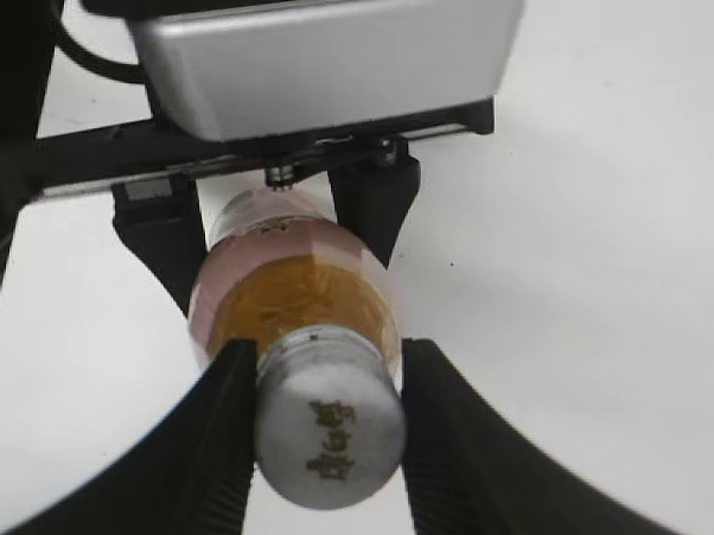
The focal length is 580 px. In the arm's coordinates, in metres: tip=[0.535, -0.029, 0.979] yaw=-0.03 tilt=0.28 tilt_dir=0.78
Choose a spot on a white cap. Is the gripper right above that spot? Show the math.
White cap: at (331, 433)
Going straight down, the gripper lands at: (331, 385)
Error right in the image ≈ -0.004 m
Error up in the image ≈ 0.000 m
Image right, in the arm's axes = (cos(yaw), sin(yaw)) = (cos(-0.03), sin(-0.03)) = (1.000, -0.030)
Image up, in the arm's axes = (-sin(yaw), cos(yaw)) = (0.030, 1.000)
Move = error right · image right + error up · image up = -0.004 · (1.000, -0.030) + 0.000 · (0.030, 1.000) = (-0.004, 0.000) m
Goal = tip + move = (0.535, -0.029) + (-0.004, 0.000) = (0.531, -0.029) m
Distance to move = √((-0.004)² + 0.000²) = 0.004 m
Lined up (within 0.02 m)? 0.004 < 0.02, so yes
